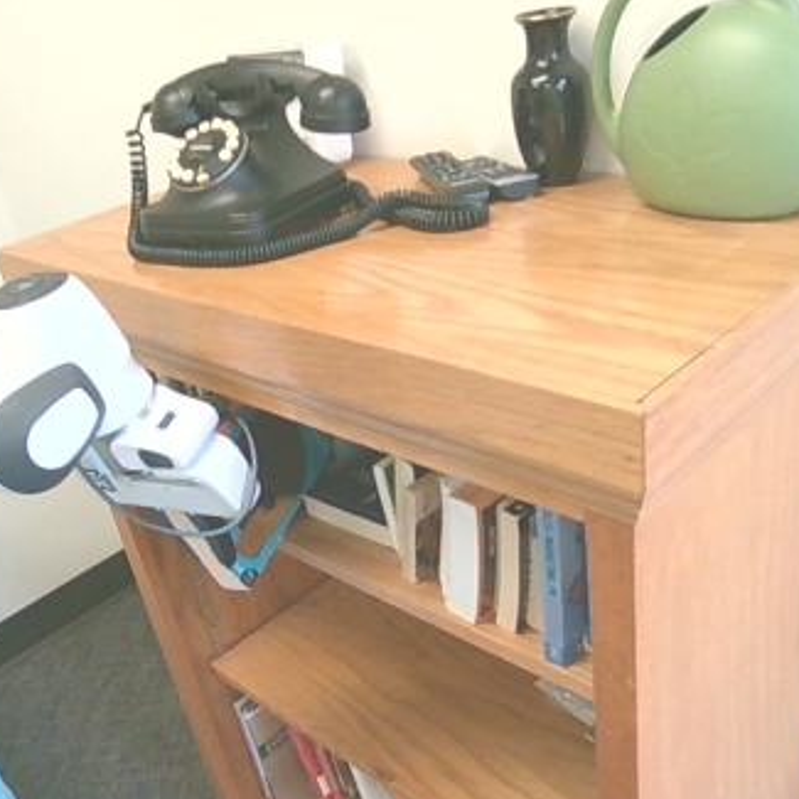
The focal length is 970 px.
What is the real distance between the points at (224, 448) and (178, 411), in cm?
5.1
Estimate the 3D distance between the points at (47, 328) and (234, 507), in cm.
21.7
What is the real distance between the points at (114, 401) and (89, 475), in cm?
15.6
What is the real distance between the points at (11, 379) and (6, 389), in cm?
0.9
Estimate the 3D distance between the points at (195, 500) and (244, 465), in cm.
6.1
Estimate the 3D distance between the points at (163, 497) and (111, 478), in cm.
5.7
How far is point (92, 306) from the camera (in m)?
0.765
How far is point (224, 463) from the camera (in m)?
0.838
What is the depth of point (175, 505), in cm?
90.0
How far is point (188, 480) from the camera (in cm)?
86.0
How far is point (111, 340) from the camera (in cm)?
78.1
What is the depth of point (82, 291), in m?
0.758
